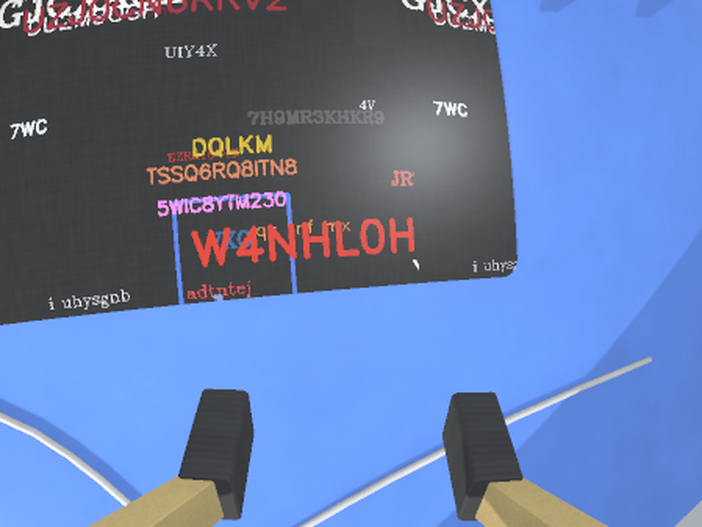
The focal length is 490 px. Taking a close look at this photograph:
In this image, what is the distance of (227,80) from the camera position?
210 millimetres

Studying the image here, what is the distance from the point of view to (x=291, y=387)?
220 millimetres

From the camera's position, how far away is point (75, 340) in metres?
0.193

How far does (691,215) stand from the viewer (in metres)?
0.299

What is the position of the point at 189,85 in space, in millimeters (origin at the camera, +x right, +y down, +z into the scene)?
(-72, -83, 205)

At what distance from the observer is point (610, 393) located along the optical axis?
0.277m

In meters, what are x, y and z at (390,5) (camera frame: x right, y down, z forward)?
(0.021, -0.136, 0.231)

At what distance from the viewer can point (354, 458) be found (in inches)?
9.02

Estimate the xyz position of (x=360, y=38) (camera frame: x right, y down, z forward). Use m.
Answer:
(0.005, -0.113, 0.227)

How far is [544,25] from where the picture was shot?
26.0 centimetres

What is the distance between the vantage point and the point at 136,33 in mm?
198

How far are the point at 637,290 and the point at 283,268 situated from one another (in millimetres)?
226

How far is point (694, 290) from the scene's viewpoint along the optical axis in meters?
0.301
